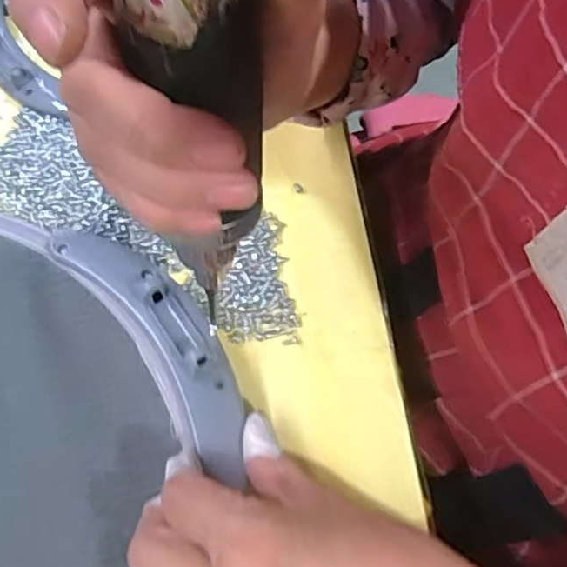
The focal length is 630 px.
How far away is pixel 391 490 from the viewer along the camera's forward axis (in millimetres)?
309

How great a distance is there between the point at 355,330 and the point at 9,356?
17.7cm

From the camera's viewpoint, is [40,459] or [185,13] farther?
[40,459]

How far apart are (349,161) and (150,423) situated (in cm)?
18.9

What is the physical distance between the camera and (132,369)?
0.322 m

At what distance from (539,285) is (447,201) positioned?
66 millimetres

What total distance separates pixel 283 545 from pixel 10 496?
0.449ft

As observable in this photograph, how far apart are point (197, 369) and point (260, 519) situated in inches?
3.34

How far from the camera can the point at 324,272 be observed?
35.5cm

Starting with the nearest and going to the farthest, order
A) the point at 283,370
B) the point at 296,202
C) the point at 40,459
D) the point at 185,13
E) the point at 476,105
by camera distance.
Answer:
the point at 185,13 → the point at 476,105 → the point at 40,459 → the point at 283,370 → the point at 296,202

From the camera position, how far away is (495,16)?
0.882 feet

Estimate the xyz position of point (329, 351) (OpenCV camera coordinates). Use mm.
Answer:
(22, 33, 336)

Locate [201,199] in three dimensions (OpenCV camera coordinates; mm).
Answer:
(-25, -25, 185)

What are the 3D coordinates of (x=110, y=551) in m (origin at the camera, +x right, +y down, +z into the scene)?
(-0.076, 0.113, 0.286)

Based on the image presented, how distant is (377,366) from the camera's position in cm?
33.4

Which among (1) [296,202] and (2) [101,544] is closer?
(2) [101,544]

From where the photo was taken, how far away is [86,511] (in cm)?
29.2

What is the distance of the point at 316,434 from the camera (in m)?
0.319

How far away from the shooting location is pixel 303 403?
0.324 metres

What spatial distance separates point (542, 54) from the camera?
23.3cm

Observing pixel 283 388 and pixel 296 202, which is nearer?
pixel 283 388

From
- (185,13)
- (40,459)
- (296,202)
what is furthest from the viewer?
(296,202)

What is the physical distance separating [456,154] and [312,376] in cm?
12.9
